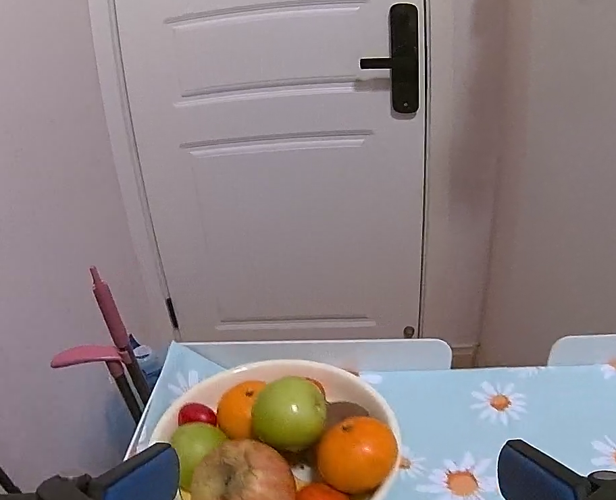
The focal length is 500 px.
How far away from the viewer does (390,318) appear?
4.980ft

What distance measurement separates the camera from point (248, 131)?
1290 mm

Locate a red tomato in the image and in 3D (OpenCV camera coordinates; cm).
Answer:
(198,413), at (-9.4, 13.6, 40.2)

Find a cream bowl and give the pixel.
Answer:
(384, 415)

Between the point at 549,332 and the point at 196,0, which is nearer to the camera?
the point at 549,332

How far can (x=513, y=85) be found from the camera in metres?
1.087

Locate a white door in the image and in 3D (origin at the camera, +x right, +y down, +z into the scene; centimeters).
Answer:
[276, 134], at (-8.3, -30.2, 129.0)

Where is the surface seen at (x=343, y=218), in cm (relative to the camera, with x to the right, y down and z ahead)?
(9.6, -8.6, 137.9)

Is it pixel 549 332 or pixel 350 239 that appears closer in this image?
pixel 549 332

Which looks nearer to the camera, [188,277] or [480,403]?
[480,403]

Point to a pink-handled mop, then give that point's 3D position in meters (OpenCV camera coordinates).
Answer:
[113, 322], at (-0.249, 0.085, 0.604)

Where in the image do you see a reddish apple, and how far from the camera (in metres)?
(244, 488), 0.293 metres

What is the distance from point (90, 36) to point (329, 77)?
638 millimetres

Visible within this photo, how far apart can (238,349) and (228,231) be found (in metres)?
0.959

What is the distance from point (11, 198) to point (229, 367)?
2.243ft

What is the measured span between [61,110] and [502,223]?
113.1cm

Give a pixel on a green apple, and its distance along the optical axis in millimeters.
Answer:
(289, 412), 342 millimeters

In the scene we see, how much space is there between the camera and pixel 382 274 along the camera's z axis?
56.94 inches

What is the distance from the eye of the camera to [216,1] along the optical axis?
114.2 cm

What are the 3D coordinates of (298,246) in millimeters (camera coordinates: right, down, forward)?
(-26, -10, 1428)

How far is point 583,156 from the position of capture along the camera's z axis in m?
0.742

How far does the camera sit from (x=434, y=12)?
3.636 ft

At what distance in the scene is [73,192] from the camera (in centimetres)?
112.7
